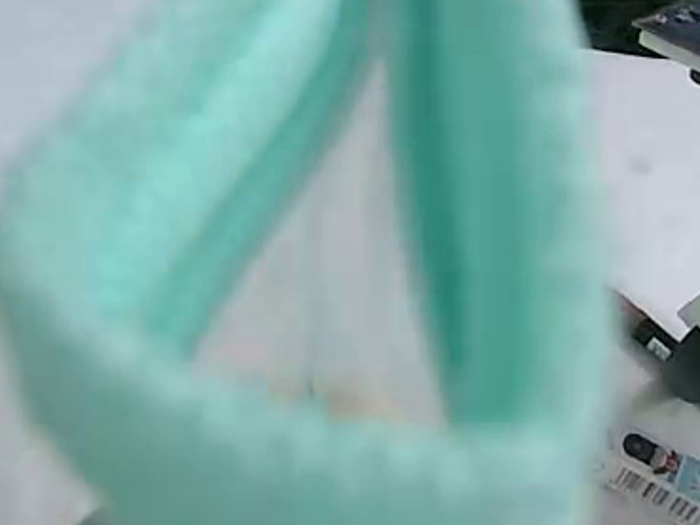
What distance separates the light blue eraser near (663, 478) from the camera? Around 28.6 centimetres.
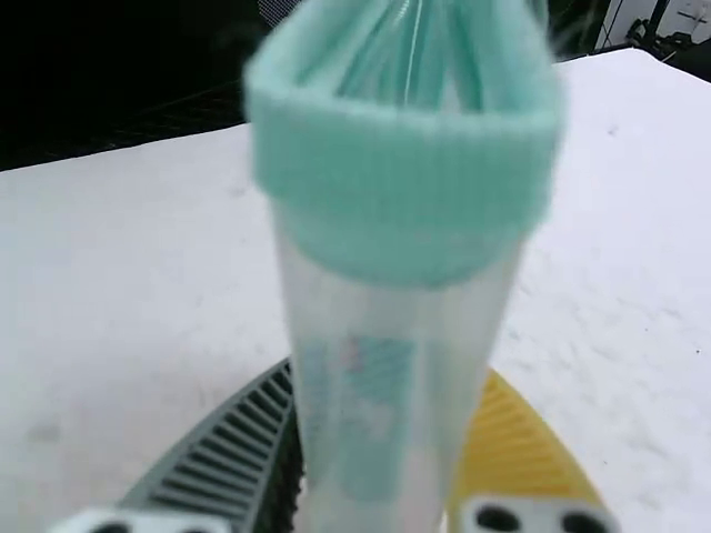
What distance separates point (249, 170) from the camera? Around 43.5 centimetres.
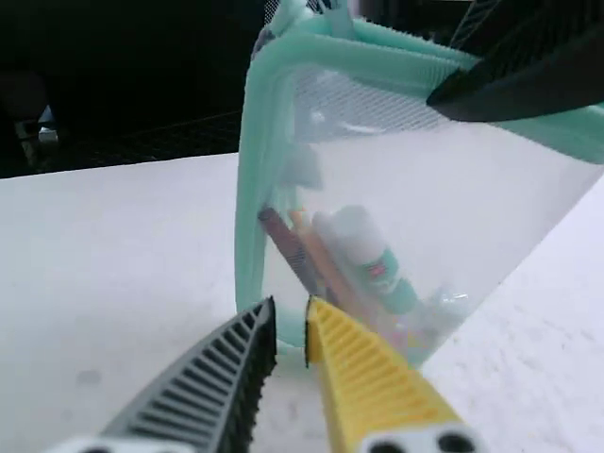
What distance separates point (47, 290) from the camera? Around 33.5 centimetres.
